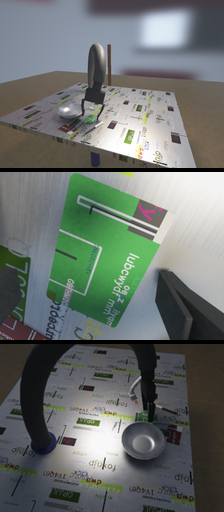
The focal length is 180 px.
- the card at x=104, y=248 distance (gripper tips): 2 cm
